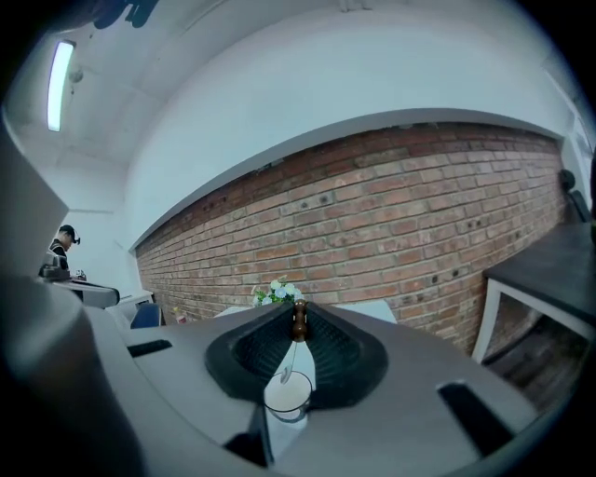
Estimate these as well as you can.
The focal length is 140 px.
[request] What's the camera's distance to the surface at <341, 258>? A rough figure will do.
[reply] Roughly 535 millimetres
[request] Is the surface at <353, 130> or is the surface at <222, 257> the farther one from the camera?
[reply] The surface at <222, 257>
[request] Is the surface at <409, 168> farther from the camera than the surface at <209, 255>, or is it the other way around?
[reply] The surface at <209, 255>
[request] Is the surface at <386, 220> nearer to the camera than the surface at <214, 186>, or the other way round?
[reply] The surface at <386, 220>
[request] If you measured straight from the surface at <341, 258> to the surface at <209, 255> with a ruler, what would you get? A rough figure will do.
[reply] Roughly 757 millimetres
